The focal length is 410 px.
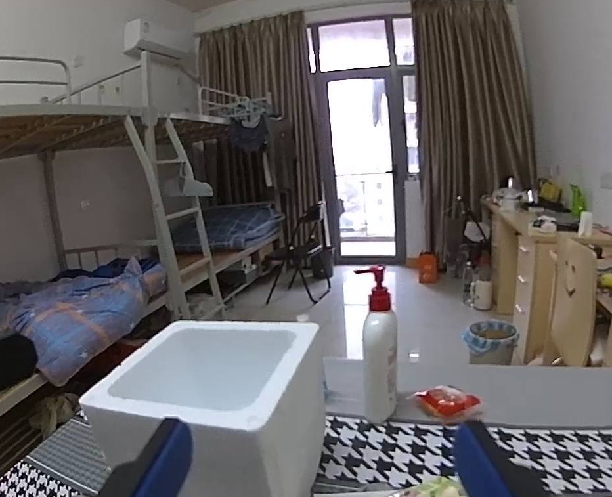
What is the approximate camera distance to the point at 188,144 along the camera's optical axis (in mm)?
4072

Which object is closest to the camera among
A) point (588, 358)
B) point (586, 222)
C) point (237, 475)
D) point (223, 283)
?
point (237, 475)

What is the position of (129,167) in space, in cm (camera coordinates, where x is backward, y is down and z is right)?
(-326.8, -75.6, -153.8)

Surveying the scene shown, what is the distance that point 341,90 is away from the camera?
4.01 m

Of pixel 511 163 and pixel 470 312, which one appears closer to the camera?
pixel 470 312

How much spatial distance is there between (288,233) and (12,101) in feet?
9.57

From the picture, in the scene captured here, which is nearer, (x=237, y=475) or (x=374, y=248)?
(x=237, y=475)

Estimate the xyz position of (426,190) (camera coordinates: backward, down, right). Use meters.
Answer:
(-3.738, -0.586, 1.144)

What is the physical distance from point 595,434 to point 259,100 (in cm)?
373.6

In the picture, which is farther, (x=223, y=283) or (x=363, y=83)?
(x=363, y=83)

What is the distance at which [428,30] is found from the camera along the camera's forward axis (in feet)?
11.22

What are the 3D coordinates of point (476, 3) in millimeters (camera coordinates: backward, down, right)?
(-3223, -2534, 1619)

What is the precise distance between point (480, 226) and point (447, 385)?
9.451 ft

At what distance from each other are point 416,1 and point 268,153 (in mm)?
2168

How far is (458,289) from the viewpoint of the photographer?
321.3 centimetres

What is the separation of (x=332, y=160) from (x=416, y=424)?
3855 mm

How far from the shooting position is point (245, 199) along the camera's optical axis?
168.56 inches

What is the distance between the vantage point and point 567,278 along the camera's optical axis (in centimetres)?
111.2

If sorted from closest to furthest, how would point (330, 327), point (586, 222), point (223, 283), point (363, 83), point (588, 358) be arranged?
point (588, 358) < point (586, 222) < point (330, 327) < point (223, 283) < point (363, 83)

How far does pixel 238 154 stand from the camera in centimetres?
422.3

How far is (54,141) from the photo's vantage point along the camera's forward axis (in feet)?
7.05

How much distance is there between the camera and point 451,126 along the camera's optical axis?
3.54 metres

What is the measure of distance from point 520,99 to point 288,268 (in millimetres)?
2830
